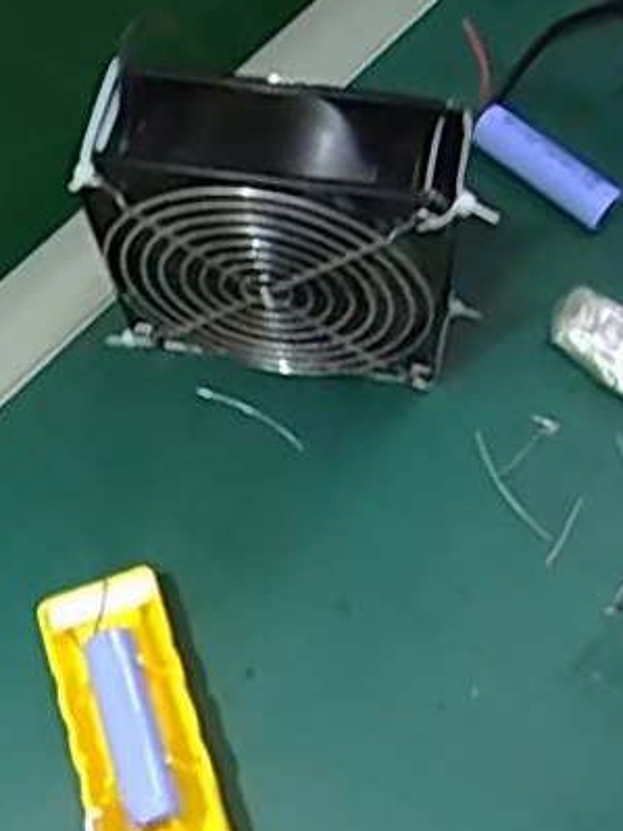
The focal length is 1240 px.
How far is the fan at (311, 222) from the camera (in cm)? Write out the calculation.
Opposite edges: (75, 161), (499, 220)
Physical span: about 15.1 cm
Span in pixels = sqrt((499 - 75)^2 + (220 - 161)^2) = 428 px
Distance from the camera = focal length * physical span / span in pixels = 1240 * 15.1 / 428 = 43.7 cm
